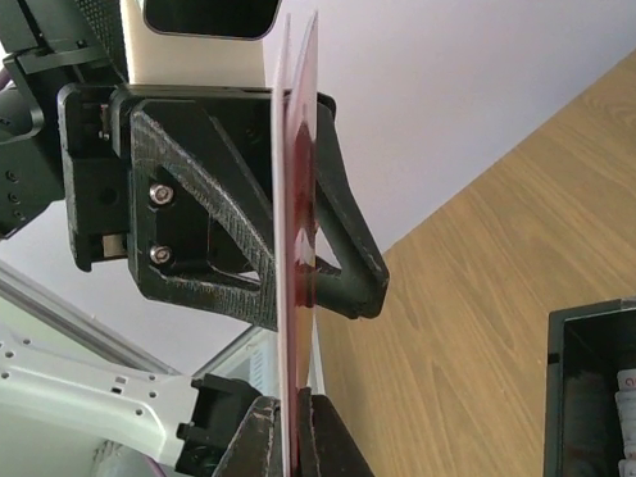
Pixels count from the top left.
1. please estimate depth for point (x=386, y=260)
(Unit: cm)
64.7 cm or so.
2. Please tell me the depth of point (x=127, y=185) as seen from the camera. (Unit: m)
About 0.165 m from the camera.
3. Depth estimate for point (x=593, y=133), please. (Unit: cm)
Roughly 52.1 cm.
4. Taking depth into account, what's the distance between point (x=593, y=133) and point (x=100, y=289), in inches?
My estimate is 25.9 in.
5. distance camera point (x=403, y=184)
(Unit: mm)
It's roughly 670 mm from the lens.
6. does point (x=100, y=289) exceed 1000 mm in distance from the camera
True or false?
False
